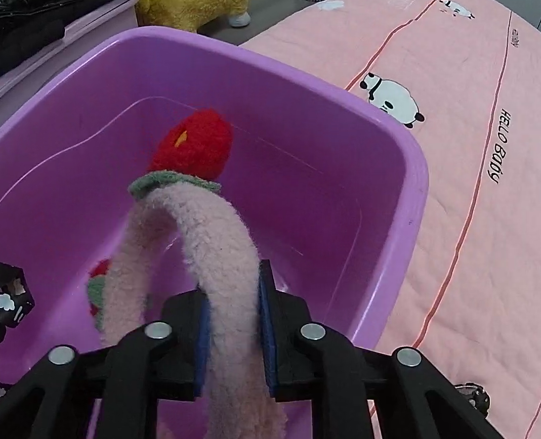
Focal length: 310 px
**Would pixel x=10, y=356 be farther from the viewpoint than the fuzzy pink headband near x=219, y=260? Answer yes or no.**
Yes.

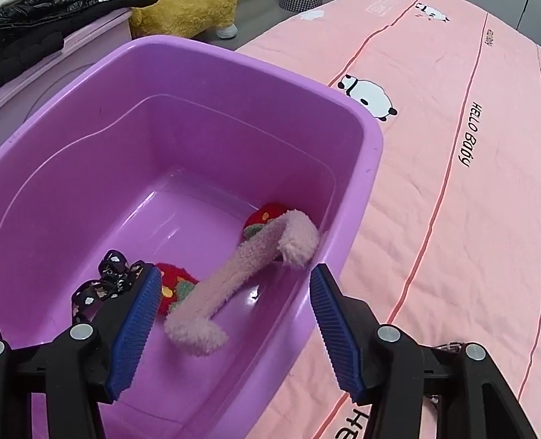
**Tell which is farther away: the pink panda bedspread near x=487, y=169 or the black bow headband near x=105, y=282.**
The pink panda bedspread, by depth.

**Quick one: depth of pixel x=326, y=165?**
Looks like 10.4 in.

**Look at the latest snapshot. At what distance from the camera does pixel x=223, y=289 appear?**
11.9 in from the camera.

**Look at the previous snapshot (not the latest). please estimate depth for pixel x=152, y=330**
About 2.9 in from the camera.

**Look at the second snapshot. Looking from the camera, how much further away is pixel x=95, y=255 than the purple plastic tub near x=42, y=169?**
Roughly 4.3 in farther from the camera.

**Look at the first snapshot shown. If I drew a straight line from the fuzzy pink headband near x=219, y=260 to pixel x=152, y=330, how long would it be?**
Roughly 1.6 in.

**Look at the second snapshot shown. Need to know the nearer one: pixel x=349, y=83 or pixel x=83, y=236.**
Pixel x=83, y=236 is nearer.

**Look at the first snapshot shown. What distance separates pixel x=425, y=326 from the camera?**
Looks like 11.5 in.

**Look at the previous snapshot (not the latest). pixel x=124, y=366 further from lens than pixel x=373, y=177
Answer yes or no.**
No.

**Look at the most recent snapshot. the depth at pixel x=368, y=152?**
Roughly 7.8 in from the viewpoint.

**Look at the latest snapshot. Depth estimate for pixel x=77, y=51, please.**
Around 27.7 in.

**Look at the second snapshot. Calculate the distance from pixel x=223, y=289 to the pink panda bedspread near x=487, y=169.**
It's about 18.3 in.

